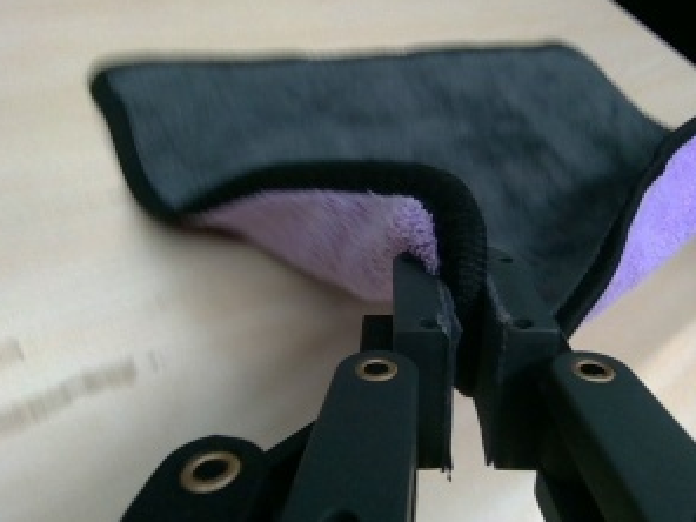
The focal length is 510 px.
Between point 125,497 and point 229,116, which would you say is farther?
point 229,116

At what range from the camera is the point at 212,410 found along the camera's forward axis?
0.19 metres

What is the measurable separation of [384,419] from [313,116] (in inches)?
10.40

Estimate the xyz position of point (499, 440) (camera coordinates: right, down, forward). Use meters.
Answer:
(0.024, 0.029, 0.080)

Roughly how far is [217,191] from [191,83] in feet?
0.36

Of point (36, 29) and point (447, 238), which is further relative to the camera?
point (36, 29)

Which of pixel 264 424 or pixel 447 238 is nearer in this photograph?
pixel 447 238

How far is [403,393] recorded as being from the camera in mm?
67

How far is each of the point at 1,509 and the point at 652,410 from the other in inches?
7.19

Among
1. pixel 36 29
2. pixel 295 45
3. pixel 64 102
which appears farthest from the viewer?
pixel 295 45

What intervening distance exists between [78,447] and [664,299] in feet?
0.97

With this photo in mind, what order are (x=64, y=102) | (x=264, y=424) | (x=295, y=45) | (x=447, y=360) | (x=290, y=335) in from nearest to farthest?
(x=447, y=360) → (x=264, y=424) → (x=290, y=335) → (x=64, y=102) → (x=295, y=45)

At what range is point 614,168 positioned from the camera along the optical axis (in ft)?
1.10

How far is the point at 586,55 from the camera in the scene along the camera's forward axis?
0.44m

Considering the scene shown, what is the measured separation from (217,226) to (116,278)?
4.6 cm

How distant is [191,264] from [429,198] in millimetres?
141

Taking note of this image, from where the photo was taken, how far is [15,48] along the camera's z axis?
0.921 feet

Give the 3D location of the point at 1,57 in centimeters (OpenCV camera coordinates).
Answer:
(-17.2, -10.2, 27.4)

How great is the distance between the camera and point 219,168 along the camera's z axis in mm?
263

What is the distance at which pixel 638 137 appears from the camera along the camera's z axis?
14.45 inches

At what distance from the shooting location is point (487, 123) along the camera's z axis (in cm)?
34.0

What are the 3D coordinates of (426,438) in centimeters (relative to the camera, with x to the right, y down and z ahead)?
(1.2, 2.8, 7.9)

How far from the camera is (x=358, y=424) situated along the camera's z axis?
62 mm
